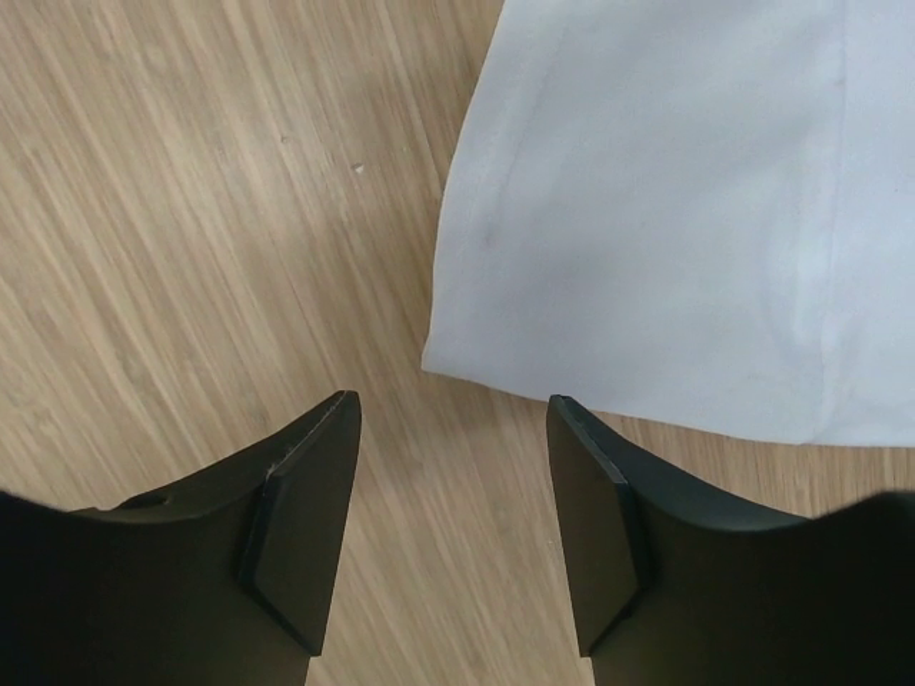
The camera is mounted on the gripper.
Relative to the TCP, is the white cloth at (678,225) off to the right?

Yes.

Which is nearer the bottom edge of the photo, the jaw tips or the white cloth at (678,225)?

The jaw tips.

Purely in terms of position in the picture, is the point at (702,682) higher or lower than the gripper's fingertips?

Lower.

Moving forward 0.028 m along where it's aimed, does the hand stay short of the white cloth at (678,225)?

Yes.

